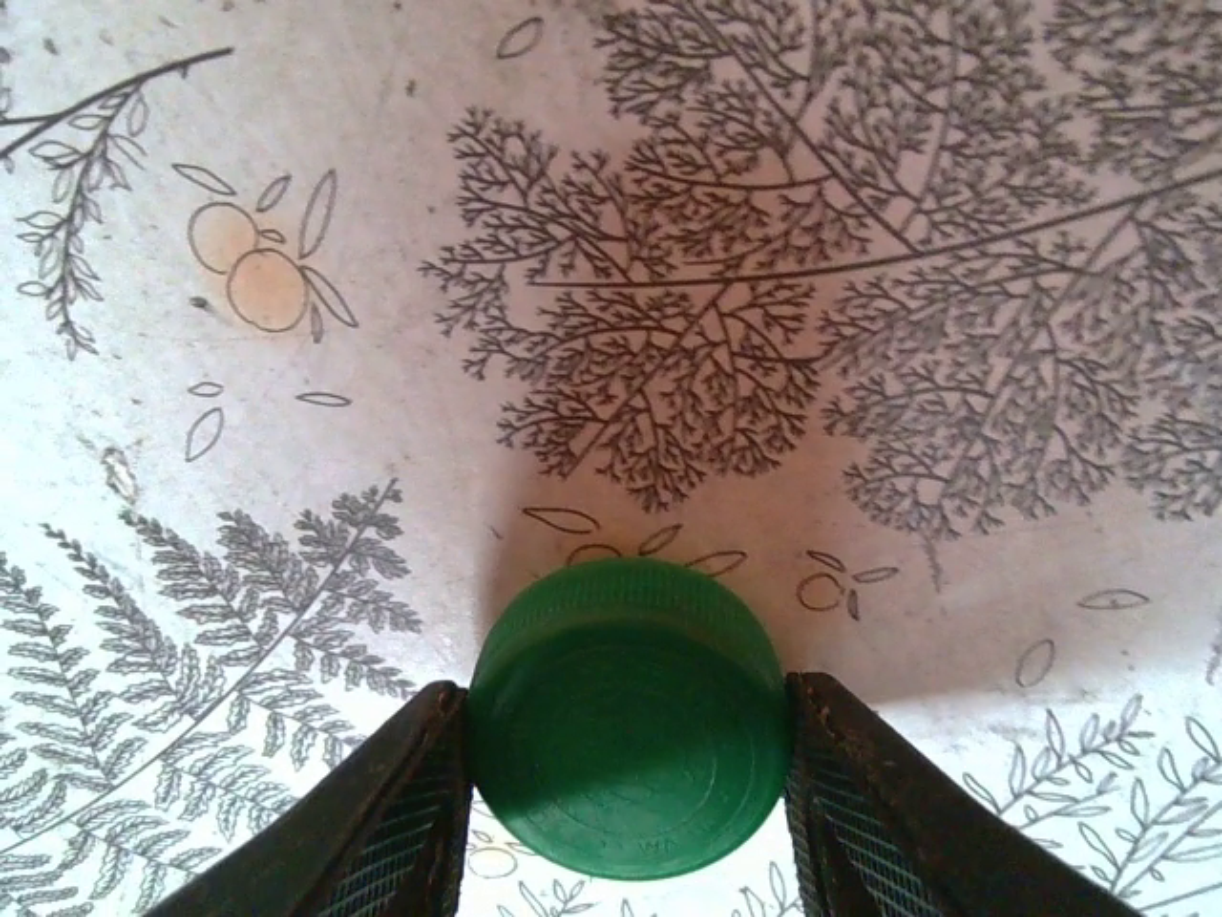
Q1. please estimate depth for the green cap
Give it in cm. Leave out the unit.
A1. 8.7

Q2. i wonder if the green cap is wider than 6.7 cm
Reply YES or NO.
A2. NO.

